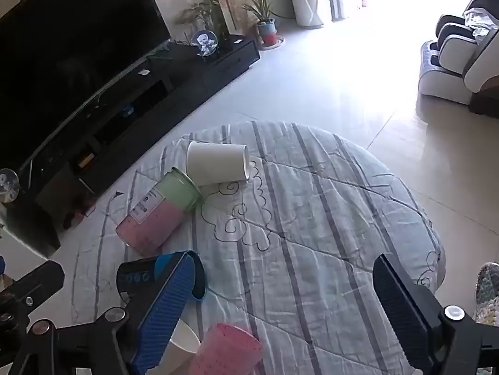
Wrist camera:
Give me the range from the camera to the white paper cup near 209,162. I need it in centimetres. Roughly is fine. Number only. -> 41
How long is it, the white paper cup near 209,162 in centimetres? Roughly is fine. Number only. -> 9
Please tell me whether the pink cup near 230,351 or the striped cloth is farther from the camera. -> striped cloth
the depth at the TV in centimetres? Roughly is fine. Number only. -> 115
